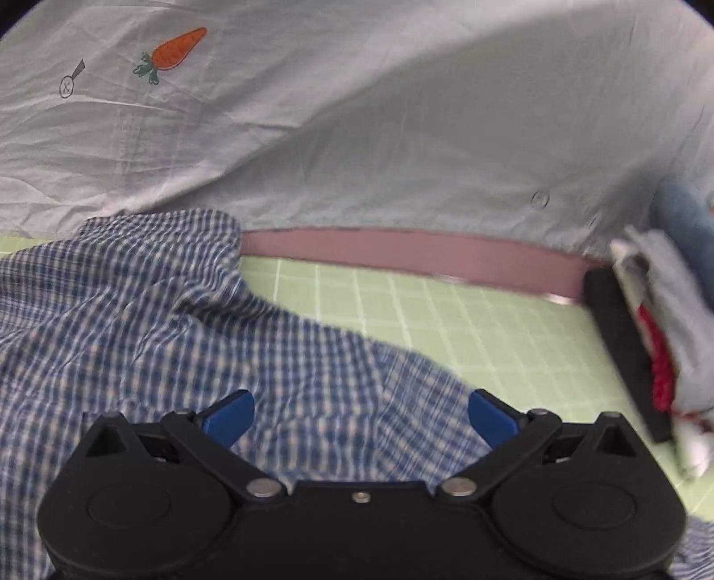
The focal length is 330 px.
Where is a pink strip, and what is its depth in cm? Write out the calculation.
Pixel: (479, 260)
Endpoints: (417, 273), (423, 230)
Apparent size = √((423 - 417)² + (273 - 230)²) = 43 px
Physical size ≈ 4.7 cm
Distance = focal length × physical size / apparent size = 330 × 4.7 / 43 = 36.1 cm
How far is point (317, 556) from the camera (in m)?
0.039
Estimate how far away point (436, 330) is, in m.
0.294
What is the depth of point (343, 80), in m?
0.234
